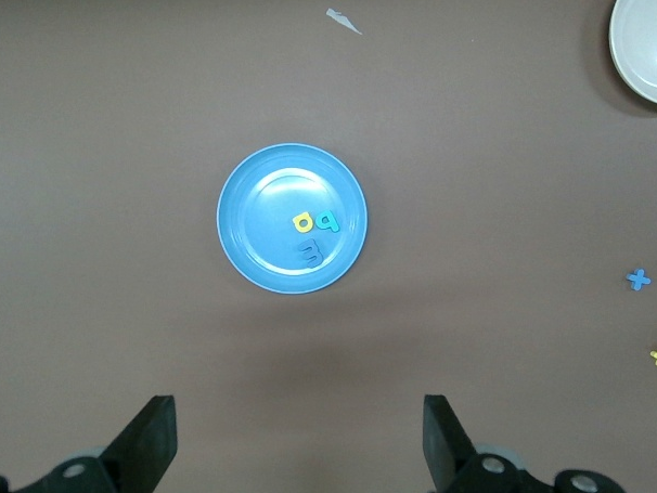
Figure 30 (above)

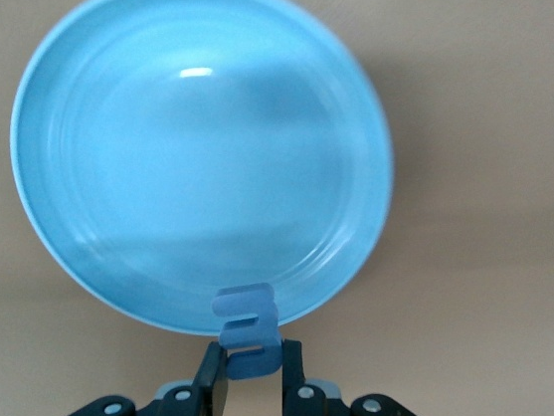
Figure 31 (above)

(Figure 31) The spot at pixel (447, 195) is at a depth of 9.1 inches.
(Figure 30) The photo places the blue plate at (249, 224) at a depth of 22.3 inches.
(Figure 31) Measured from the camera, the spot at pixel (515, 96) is 8.2 inches away.
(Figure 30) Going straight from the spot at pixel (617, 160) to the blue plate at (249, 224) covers 19.9 inches.
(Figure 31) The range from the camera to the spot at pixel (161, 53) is 7.5 inches.
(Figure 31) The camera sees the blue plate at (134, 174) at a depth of 8.6 inches.
